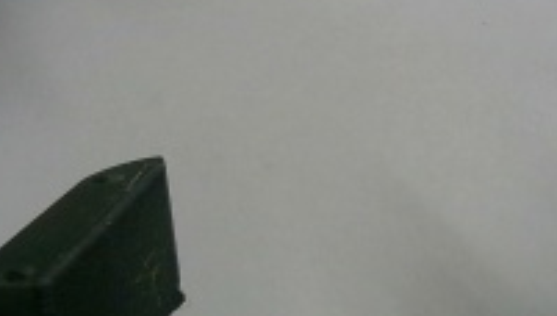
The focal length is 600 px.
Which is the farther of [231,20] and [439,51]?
[231,20]

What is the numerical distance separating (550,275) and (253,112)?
0.118 m

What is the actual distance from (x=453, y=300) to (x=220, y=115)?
11.2cm

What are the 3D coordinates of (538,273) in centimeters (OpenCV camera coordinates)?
(6.9, 3.0, 15.0)

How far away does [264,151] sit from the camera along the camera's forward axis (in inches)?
8.24

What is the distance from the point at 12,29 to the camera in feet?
1.012

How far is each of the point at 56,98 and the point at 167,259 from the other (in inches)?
7.24

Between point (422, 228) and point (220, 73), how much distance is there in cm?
10.8

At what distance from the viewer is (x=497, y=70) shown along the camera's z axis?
0.644ft

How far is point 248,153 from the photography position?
0.691ft

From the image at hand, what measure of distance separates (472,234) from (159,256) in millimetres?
98

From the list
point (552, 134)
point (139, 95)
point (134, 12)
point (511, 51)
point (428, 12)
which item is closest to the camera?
point (552, 134)

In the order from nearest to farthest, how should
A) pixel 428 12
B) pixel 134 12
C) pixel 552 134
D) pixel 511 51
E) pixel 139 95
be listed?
pixel 552 134, pixel 511 51, pixel 428 12, pixel 139 95, pixel 134 12

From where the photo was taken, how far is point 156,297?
9.6 cm

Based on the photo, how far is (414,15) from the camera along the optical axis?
22.5 cm

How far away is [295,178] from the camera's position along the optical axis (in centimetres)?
19.7

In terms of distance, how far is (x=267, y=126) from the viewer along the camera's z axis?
216 mm

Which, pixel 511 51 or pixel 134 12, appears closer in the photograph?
pixel 511 51

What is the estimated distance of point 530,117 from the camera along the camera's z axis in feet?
0.591

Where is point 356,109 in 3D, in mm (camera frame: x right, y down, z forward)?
(27, -16, 206)

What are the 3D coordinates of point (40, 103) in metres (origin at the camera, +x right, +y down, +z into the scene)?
(-0.096, -0.022, 0.266)

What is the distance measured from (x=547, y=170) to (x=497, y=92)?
3.5 centimetres

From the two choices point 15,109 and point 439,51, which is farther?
point 15,109
